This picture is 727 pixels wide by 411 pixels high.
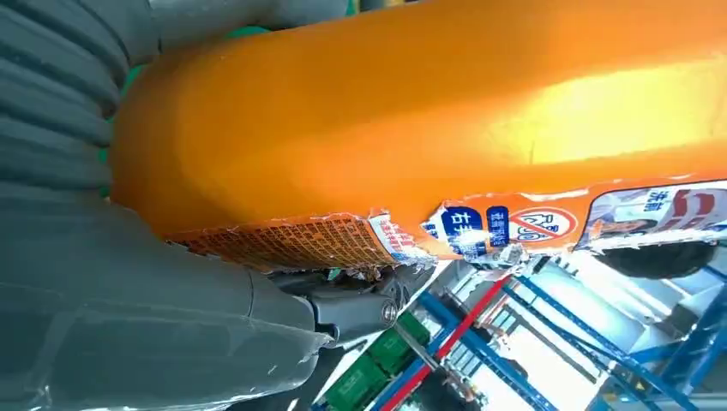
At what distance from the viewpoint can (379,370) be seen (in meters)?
2.492

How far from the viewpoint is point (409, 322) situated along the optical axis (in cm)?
259.4

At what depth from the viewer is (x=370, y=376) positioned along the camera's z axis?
8.135 feet

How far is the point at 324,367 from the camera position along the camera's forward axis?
674mm
